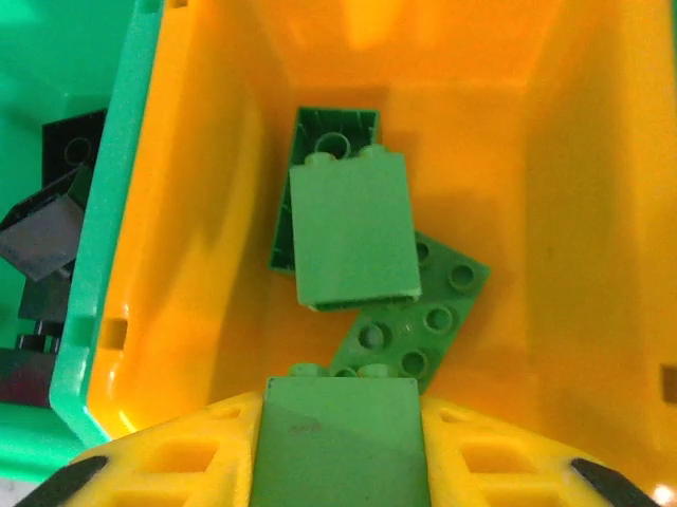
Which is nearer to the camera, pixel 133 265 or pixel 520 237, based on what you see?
pixel 133 265

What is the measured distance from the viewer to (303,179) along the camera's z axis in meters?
0.114

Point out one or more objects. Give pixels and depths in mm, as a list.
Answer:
- green lego [340,433]: 78 mm
- orange-yellow bin [201,222]: 118 mm

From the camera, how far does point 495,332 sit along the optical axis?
0.151 m

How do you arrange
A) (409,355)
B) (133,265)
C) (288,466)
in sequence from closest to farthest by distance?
(288,466) < (133,265) < (409,355)

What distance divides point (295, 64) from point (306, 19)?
0.074 ft

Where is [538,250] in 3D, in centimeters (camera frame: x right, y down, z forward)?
(6.8, -0.2, 14.0)

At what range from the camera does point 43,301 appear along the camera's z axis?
15.2cm

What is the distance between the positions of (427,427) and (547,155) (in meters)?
0.104

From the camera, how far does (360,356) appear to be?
0.137 m

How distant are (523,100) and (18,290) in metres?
0.235

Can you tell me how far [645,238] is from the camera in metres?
0.078

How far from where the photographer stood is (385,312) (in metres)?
0.138

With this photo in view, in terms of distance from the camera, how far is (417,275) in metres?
0.105

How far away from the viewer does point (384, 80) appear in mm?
175

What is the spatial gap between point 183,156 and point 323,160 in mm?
37

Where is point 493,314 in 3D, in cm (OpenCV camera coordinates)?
(5.7, 2.1, 15.2)

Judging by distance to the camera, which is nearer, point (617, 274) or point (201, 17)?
point (617, 274)
